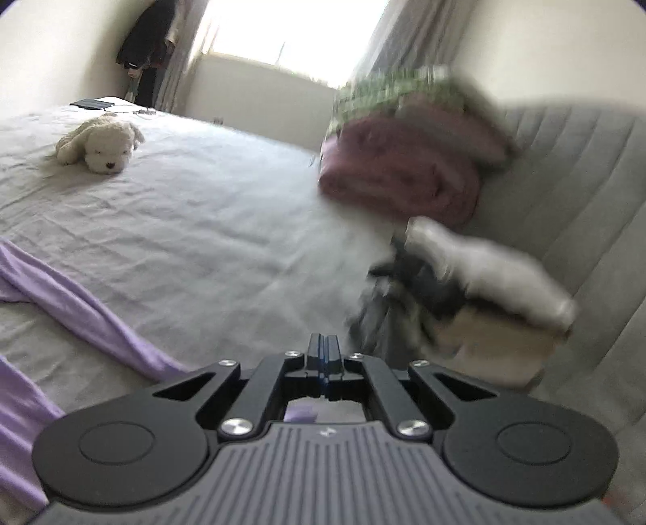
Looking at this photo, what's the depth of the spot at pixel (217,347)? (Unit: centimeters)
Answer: 27.8 cm
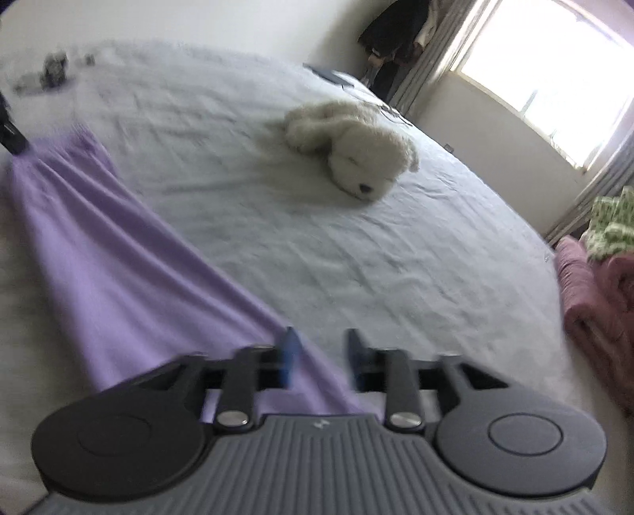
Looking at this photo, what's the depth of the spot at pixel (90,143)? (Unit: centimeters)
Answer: 25.9 cm
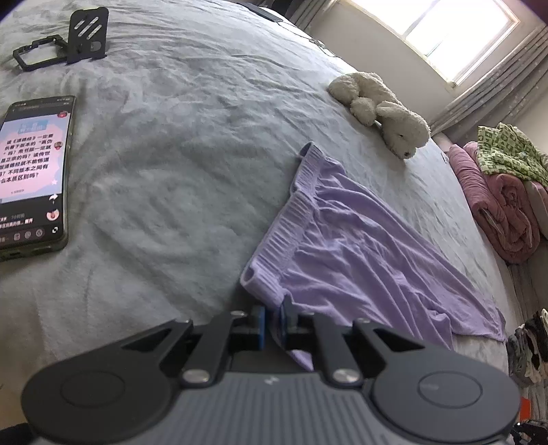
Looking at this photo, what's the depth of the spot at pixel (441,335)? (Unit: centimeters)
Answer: 25.3 cm
